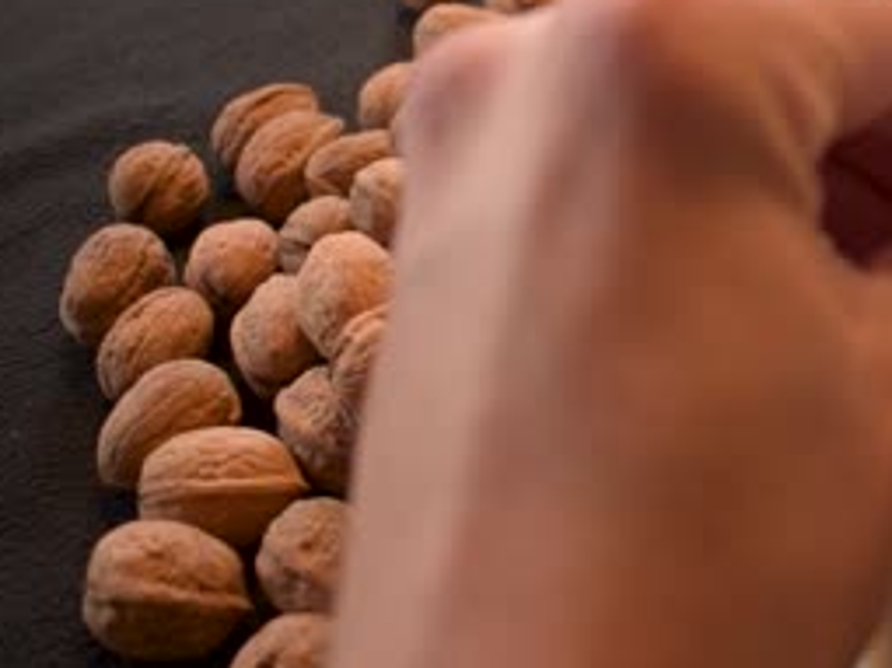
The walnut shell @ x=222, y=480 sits 20.4 inches from the camera.
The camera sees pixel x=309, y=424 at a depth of 20.7 inches.
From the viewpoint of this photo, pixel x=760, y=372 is 13.4 inches away.
